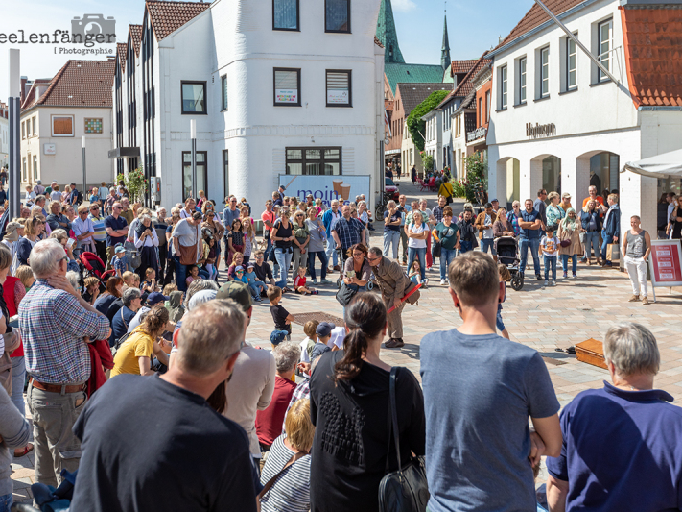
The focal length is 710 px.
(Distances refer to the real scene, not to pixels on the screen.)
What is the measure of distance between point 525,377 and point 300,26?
1017 inches

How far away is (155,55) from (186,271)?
19595 mm

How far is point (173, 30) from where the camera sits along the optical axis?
30.4 meters

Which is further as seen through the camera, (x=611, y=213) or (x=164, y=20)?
(x=164, y=20)

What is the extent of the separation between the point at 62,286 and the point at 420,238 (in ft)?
36.6

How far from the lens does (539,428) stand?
2.82 m

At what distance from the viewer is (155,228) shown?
14188 mm

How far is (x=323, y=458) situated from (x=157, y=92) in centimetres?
2882

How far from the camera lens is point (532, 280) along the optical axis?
16.4 m

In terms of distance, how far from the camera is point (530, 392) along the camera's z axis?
9.06 feet

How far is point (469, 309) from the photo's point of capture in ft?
9.82

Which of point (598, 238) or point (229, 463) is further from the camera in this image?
point (598, 238)

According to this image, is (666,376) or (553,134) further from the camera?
(553,134)

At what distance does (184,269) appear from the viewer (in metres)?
13.6

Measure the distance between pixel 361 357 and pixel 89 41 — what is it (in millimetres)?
34514

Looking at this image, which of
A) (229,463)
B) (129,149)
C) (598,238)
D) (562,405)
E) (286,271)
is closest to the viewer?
(229,463)

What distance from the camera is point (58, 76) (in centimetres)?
5380

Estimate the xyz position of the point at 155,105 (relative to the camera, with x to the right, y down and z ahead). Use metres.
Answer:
(-8.02, -6.53, 30.81)

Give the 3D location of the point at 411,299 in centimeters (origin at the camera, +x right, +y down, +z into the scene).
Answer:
(100, 61, 991)

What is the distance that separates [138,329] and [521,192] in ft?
65.9

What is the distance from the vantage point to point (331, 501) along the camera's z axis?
11.0 feet

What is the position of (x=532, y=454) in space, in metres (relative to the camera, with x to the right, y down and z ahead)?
(0.78, 0.81, 2.86)

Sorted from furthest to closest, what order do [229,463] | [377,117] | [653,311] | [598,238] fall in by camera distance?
1. [377,117]
2. [598,238]
3. [653,311]
4. [229,463]
